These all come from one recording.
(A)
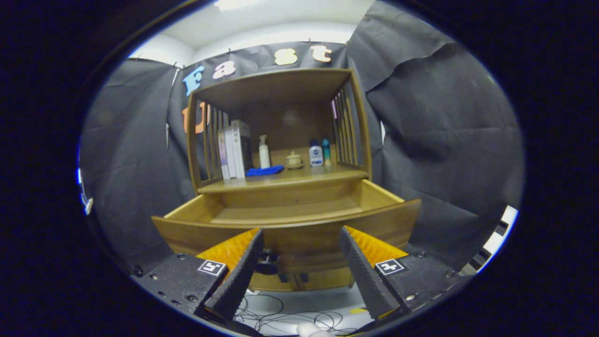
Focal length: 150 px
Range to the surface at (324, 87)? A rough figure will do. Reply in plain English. Looks like 50 centimetres.
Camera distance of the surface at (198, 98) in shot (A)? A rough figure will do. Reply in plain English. Looks like 39 centimetres.
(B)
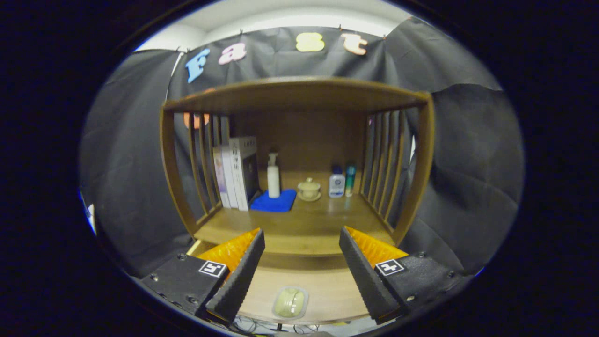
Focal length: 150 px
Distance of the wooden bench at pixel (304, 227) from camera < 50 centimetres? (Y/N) Y.
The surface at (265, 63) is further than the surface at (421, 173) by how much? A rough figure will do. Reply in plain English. Roughly 49 centimetres.
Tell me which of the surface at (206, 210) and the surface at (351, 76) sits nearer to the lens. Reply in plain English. That would be the surface at (206, 210).
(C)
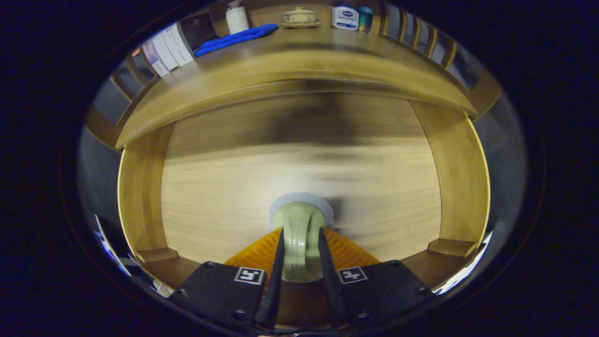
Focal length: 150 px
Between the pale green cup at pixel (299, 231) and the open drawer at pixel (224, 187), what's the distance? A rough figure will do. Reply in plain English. Best guess: 13 centimetres.
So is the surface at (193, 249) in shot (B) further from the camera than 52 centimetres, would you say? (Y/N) N.
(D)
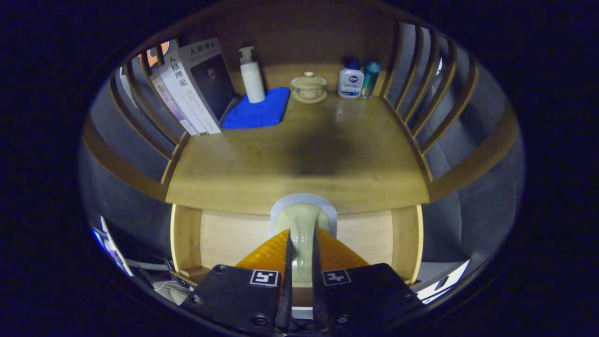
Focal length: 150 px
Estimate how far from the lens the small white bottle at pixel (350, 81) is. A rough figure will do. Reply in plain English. I'd say 28 centimetres.
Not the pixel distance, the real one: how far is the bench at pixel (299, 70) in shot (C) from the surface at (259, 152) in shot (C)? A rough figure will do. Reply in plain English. About 14 centimetres apart.
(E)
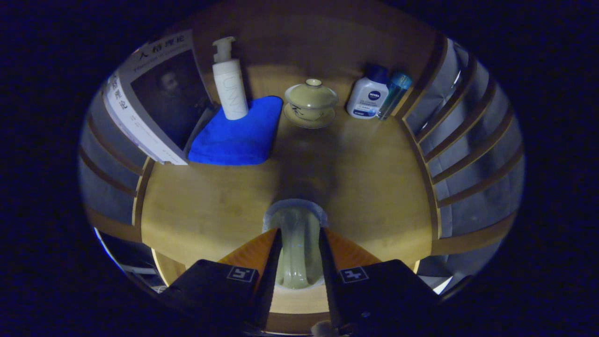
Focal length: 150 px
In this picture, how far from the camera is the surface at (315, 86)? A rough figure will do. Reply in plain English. Approximately 18 centimetres.
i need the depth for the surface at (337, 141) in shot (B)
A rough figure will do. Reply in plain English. It's roughly 54 centimetres from the lens.
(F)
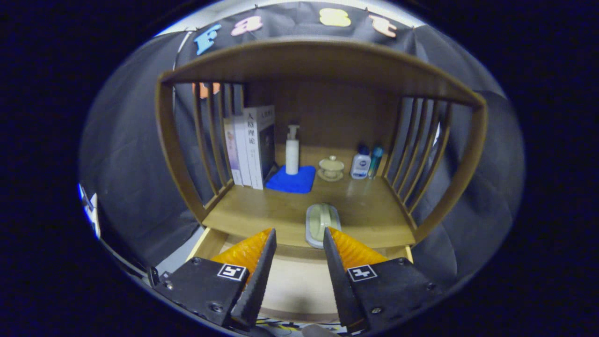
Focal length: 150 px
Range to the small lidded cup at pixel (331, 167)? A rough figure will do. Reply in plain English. The small lidded cup at pixel (331, 167) sits about 47 centimetres away.
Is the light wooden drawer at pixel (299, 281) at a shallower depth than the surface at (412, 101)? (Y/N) Y.
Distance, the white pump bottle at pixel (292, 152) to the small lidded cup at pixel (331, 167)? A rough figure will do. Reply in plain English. Looks like 14 centimetres.
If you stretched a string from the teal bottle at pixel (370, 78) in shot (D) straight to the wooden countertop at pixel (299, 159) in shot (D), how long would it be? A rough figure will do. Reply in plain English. That's roughly 29 centimetres.
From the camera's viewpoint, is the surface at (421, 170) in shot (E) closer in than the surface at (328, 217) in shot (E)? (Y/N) N.
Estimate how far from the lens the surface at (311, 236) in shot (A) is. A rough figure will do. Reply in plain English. 18 centimetres.
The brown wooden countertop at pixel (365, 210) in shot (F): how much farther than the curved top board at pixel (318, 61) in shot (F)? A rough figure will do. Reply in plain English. My estimate is 18 centimetres.
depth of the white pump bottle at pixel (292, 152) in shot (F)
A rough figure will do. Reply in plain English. 49 centimetres from the camera.
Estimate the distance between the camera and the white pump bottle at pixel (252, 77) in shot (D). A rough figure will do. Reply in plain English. 27 centimetres, roughly.
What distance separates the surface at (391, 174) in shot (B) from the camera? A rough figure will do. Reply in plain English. The surface at (391, 174) in shot (B) sits about 37 centimetres away.
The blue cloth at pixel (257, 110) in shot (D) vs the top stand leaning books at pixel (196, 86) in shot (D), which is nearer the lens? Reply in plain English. The top stand leaning books is nearer.
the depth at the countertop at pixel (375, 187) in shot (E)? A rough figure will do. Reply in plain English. 19 centimetres.
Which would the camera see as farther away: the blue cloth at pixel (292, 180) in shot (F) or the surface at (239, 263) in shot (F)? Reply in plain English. The blue cloth at pixel (292, 180) in shot (F) is deeper.
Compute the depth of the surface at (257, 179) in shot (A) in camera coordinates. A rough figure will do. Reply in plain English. The surface at (257, 179) in shot (A) sits about 51 centimetres away.
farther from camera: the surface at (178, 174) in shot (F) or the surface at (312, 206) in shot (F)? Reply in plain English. The surface at (312, 206) in shot (F), it's more distant.
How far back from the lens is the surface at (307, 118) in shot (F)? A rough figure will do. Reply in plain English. About 47 centimetres from the camera.
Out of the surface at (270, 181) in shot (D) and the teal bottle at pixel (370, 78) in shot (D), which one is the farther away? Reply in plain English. The teal bottle at pixel (370, 78) in shot (D), by depth.
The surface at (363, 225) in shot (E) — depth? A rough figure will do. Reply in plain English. It's 17 centimetres away.
